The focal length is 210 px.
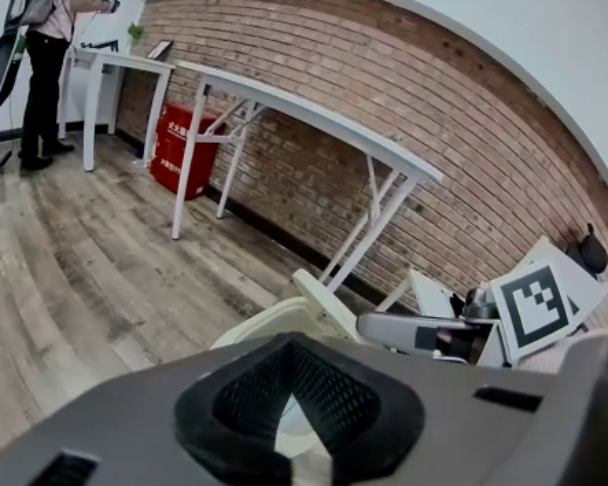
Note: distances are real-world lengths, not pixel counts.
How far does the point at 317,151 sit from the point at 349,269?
0.646 m

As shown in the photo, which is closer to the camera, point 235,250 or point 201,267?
point 201,267

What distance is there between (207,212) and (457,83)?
149.7cm

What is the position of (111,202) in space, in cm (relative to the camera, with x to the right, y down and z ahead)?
(-101.6, -19.9, 82.0)

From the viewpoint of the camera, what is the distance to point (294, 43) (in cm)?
78.4

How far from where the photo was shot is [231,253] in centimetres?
100.4

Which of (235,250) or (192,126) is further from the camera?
(235,250)

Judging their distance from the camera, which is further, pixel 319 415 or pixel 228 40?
pixel 228 40

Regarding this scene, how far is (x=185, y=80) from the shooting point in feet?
3.299

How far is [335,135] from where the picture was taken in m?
0.507

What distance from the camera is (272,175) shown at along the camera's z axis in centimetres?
112.0

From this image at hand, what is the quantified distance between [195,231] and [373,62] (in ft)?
4.025

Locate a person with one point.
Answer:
(56, 37)

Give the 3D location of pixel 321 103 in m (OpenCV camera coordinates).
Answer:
(0.099, -0.684, 0.889)

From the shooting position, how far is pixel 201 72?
427 millimetres

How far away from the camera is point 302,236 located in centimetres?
122.0

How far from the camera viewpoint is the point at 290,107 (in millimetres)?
492

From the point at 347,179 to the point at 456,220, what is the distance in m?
0.591
